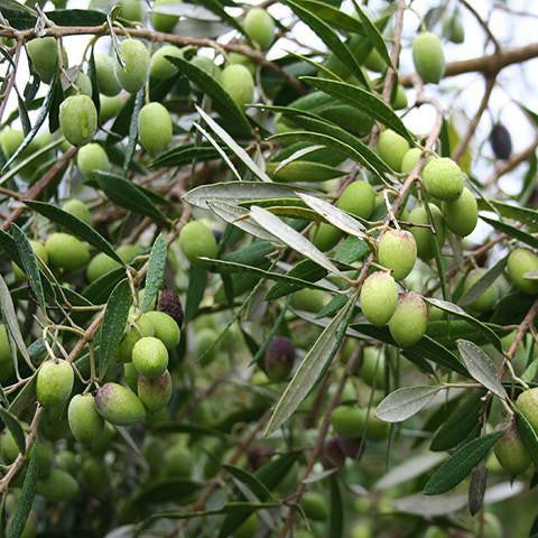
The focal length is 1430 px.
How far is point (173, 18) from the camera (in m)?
0.683
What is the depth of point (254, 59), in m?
0.676
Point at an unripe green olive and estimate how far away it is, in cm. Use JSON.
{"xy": [425, 232], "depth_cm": 56.9}
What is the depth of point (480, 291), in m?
0.601
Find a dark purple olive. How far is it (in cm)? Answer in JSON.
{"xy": [279, 359], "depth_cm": 72.2}
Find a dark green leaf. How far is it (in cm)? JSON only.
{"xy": [113, 325], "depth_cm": 53.0}
